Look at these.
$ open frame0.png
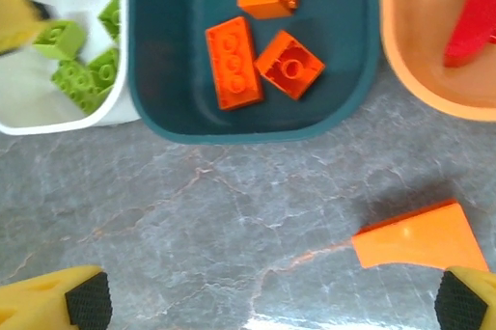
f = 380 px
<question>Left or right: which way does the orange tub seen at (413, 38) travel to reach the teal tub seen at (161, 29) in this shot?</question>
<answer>Left</answer>
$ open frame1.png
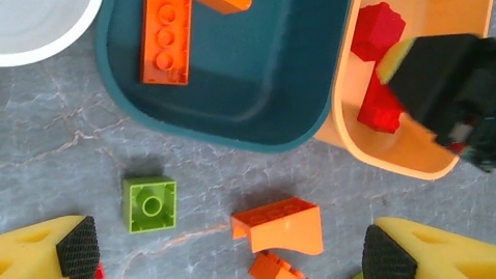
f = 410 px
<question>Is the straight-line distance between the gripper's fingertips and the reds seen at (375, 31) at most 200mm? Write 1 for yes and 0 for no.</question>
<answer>0</answer>
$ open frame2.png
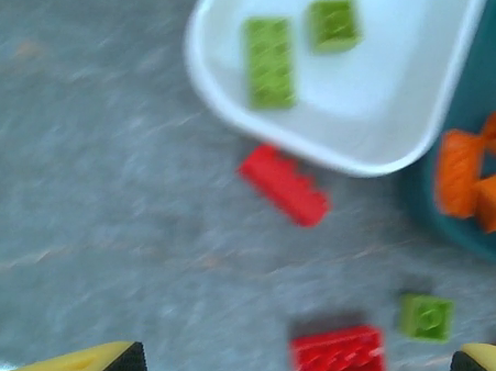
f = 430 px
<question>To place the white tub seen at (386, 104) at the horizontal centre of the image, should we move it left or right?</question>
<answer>Left</answer>
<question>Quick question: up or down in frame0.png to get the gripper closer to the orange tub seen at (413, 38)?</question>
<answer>Up</answer>
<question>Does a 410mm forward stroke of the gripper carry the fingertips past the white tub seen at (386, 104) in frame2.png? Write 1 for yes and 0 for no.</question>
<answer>1</answer>
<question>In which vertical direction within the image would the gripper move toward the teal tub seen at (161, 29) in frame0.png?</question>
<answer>Up</answer>
